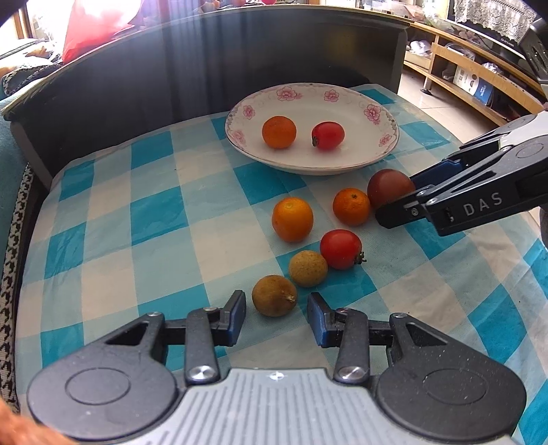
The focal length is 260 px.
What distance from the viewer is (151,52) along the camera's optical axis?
0.211 m

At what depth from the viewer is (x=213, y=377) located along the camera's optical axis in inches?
2.36

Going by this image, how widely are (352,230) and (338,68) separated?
29.3 cm

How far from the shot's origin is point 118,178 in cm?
24.7

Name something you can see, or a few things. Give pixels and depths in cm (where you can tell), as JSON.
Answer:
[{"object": "red tomato", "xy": [328, 134], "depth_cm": 23.0}, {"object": "white floral plate", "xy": [376, 150]}, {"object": "dark plum", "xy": [388, 187], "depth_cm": 18.1}, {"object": "red bag", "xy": [91, 27]}]

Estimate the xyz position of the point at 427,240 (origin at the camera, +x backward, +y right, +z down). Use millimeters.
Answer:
(-188, 127, 3)

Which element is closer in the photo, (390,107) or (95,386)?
(95,386)

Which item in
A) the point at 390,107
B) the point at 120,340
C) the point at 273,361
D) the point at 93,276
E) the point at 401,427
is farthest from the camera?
the point at 390,107

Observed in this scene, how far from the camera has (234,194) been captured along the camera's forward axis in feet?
0.742

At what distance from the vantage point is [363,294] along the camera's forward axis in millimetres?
167

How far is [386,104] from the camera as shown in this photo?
1.056 ft

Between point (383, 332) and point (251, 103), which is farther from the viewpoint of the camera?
point (251, 103)

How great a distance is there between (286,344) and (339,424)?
0.111m

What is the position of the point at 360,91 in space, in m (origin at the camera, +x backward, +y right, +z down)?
(-0.349, 0.136, -0.236)

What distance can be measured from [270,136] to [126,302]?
198mm

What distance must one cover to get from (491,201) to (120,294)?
0.243 m

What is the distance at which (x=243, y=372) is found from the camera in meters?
0.061

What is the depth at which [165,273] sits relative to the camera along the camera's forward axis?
181mm
